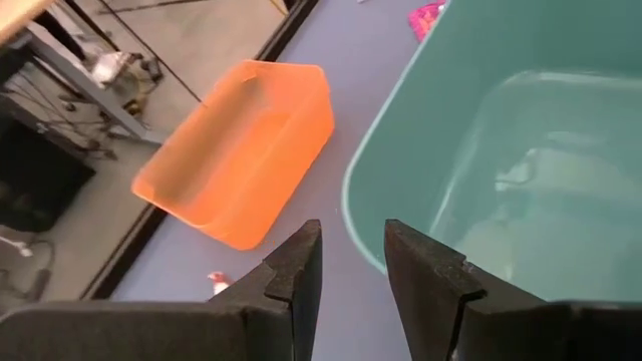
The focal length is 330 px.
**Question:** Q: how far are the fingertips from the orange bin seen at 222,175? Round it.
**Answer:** 11 inches

